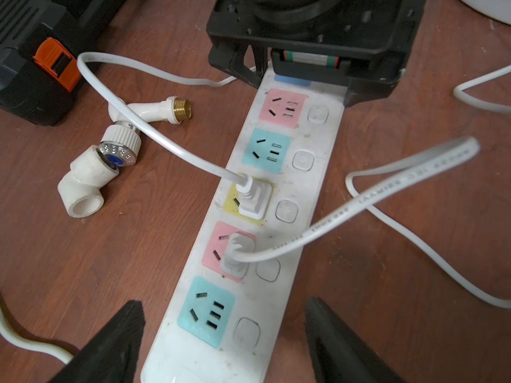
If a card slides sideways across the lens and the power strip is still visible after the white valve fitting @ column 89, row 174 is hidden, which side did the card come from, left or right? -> left
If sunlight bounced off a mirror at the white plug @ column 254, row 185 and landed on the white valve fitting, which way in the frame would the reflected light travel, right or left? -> left
